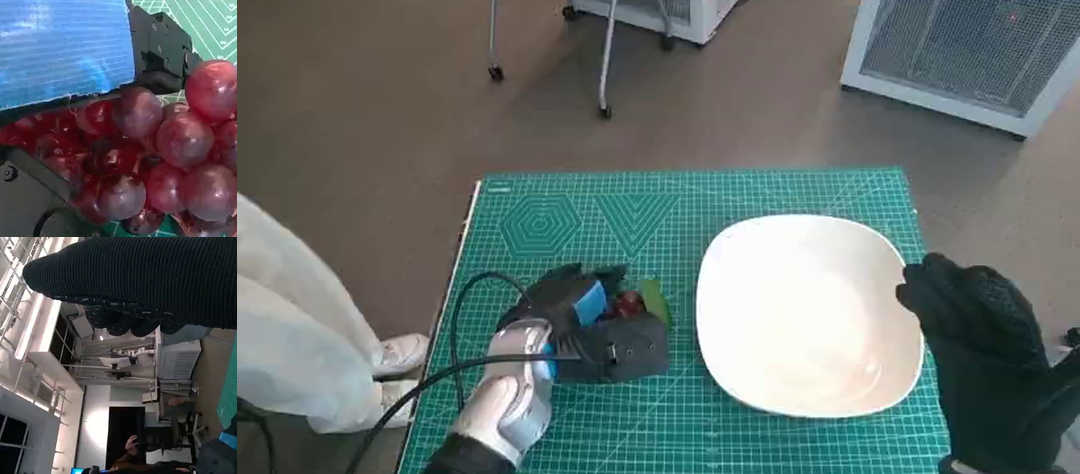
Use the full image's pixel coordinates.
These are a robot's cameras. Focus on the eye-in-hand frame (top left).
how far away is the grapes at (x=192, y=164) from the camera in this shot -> About 0.104 meters.
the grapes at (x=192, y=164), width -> About 0.019 meters.
